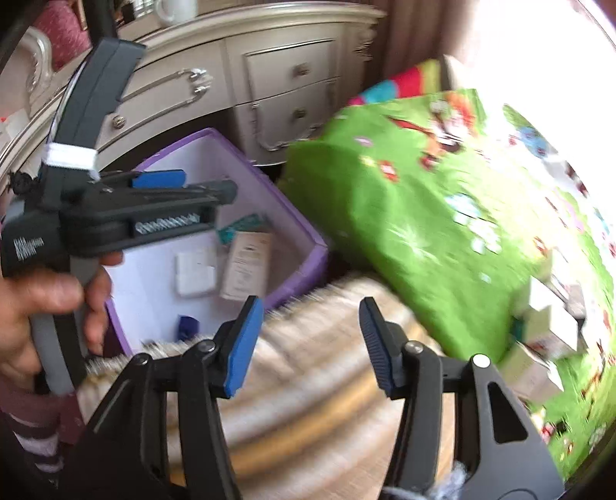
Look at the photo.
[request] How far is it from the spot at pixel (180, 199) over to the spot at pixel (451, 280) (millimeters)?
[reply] 250
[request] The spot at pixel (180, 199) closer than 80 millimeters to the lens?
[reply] no
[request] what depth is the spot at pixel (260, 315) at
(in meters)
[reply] 0.105
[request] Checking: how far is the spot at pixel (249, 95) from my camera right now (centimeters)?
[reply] 39.2
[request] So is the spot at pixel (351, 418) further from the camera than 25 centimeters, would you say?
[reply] no
